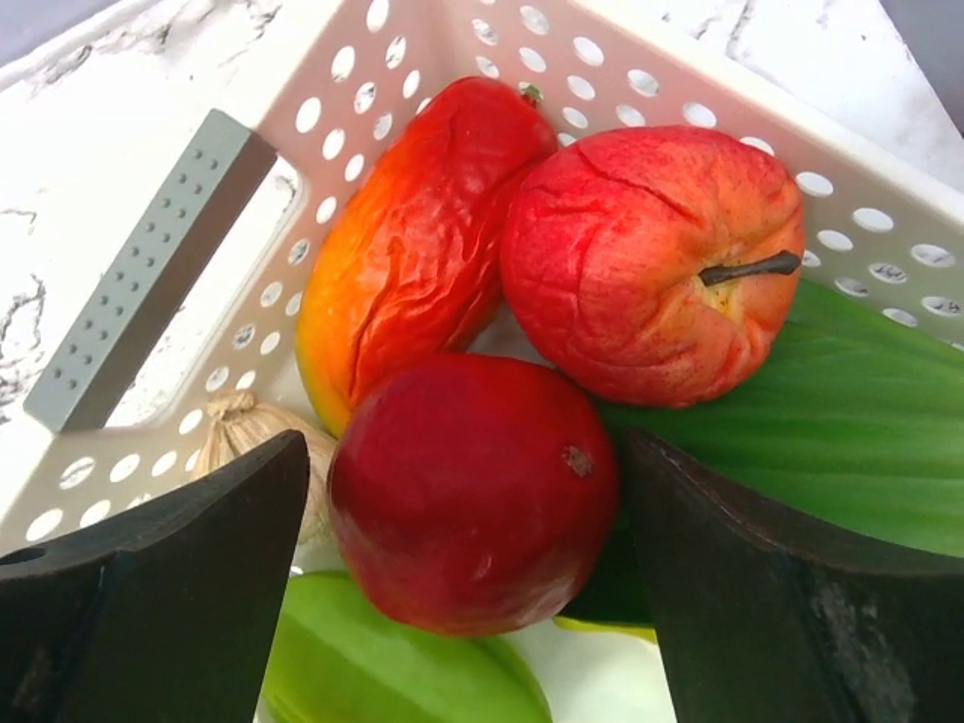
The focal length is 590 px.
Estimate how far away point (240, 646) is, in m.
0.11
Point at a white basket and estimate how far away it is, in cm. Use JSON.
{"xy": [607, 67], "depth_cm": 13.4}
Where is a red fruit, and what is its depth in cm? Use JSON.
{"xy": [473, 485], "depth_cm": 11.7}
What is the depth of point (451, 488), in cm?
11.8
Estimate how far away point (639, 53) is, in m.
0.12
